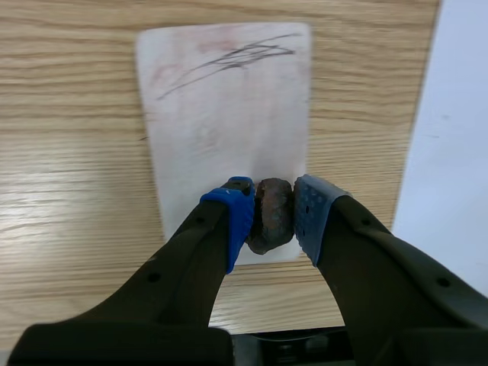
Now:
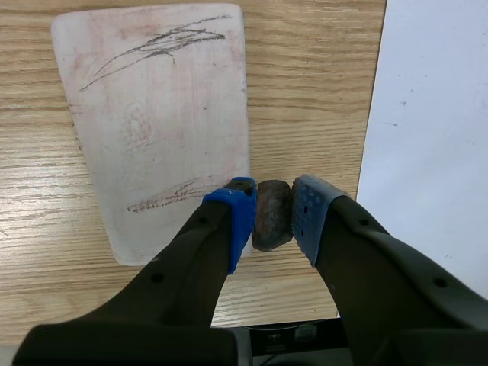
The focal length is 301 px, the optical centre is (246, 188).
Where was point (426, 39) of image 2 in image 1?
[470, 58]
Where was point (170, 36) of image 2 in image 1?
[245, 51]
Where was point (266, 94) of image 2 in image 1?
[320, 106]
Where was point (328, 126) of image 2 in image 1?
[374, 137]
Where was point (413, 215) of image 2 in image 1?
[449, 223]
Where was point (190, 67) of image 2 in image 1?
[260, 80]
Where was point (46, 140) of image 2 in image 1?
[110, 146]
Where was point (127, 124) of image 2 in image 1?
[197, 131]
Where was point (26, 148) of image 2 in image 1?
[90, 153]
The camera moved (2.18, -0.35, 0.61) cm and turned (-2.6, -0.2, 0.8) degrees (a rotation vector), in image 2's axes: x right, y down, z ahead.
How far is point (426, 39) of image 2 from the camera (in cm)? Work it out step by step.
Same point in image 1: (470, 58)
Lens distortion: small
Without the rotation = (470, 58) rotated by (2.6, 0.2, -0.8) degrees = (474, 38)
Disparity in x = 474 − 426 = 48 px
Pixels from centre = 474 − 246 = 228 px
Depth = (focal length × move right − pixels from centre × move ahead) ÷ disparity = (301 × 2.18 − 228 × 0.61) ÷ 48 = (656.18 − 139.08) ÷ 48 = 517.1 ÷ 48 = 10.8 cm
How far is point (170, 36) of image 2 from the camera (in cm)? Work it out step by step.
Same point in image 1: (245, 51)
Lens distortion: small
Without the rotation = (245, 51) rotated by (2.6, 0.2, -0.8) degrees = (244, 34)
Disparity in x = 244 − 170 = 74 px
Pixels from centre = 244 − 246 = -2 px
Depth = (focal length × move right − pixels from centre × move ahead) ÷ disparity = (301 × 2.18 − (-2) × 0.61) ÷ 74 = (656.18 − (-1.22)) ÷ 74 = 657.4 ÷ 74 = 8.9 cm
